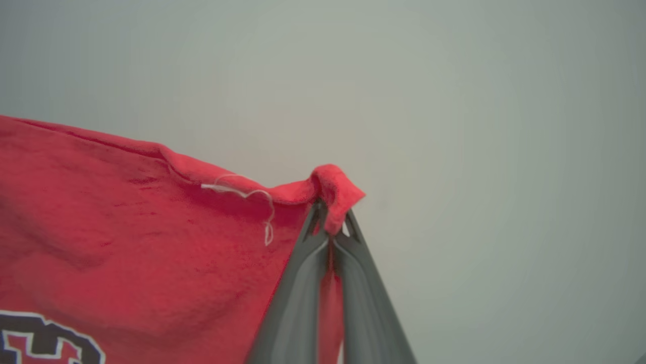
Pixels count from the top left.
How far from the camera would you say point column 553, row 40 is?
24.4 cm

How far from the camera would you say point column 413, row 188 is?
26.9 cm

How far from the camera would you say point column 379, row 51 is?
25.9 cm

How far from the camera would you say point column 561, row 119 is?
25.1 cm

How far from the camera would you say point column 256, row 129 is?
27.8 cm

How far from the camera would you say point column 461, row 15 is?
24.9 cm

